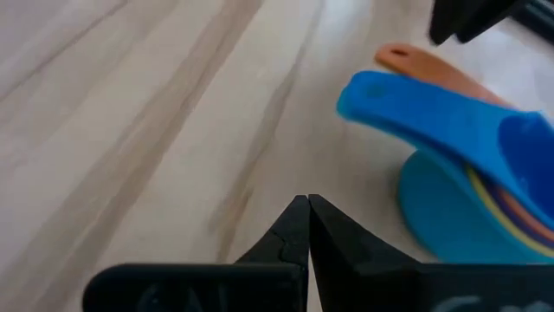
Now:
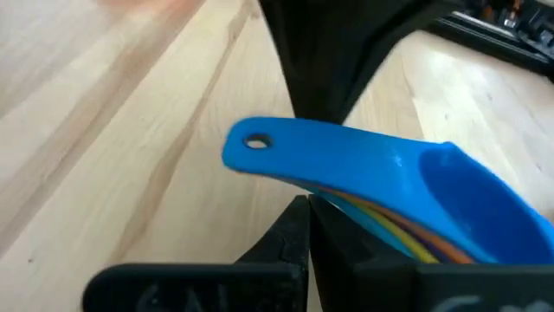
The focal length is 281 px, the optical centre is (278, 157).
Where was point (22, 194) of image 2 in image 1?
[172, 102]
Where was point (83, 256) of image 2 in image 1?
[221, 161]
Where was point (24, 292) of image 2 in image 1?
[185, 178]
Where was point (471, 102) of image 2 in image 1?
[535, 96]
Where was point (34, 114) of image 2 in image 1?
[169, 33]
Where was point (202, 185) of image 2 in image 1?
[306, 124]
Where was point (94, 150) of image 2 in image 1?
[220, 75]
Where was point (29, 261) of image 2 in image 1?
[184, 156]
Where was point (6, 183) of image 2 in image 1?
[159, 90]
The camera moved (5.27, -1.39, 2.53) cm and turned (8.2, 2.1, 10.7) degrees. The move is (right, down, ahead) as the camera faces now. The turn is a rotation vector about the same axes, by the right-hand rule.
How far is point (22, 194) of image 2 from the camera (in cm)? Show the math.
In image 1: (172, 102)
Lens distortion: small
Corrected for the turn = (172, 102) rotated by (-8.2, -2.1, -10.7) degrees = (157, 164)
Parallax in x = 157 − 22 = 135 px
Pixels from centre = 157 − 278 = -121 px
Depth = (focal length × move right − pixels from centre × move ahead) ÷ parallax = (281 × 5.27 − (-121) × 2.53) ÷ 135 = (1480.87 − (-306.13)) ÷ 135 = 1787 ÷ 135 = 13.2 cm
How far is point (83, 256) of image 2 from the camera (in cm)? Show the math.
In image 1: (221, 161)
Lens distortion: small
Corrected for the turn = (221, 161) rotated by (-8.2, -2.1, -10.7) degrees = (215, 213)
Parallax in x = 215 − 83 = 132 px
Pixels from centre = 215 − 278 = -63 px
Depth = (focal length × move right − pixels from centre × move ahead) ÷ parallax = (281 × 5.27 − (-63) × 2.53) ÷ 132 = (1480.87 − (-159.39)) ÷ 132 = 1640.26 ÷ 132 = 12.4 cm
